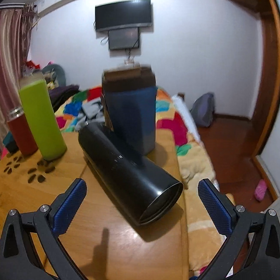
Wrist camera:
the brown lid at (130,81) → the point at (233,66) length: 2064 millimetres
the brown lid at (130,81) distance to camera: 159 millimetres
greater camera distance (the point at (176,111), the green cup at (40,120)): the point at (176,111)
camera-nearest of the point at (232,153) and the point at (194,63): the point at (232,153)
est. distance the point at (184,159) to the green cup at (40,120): 411 millimetres
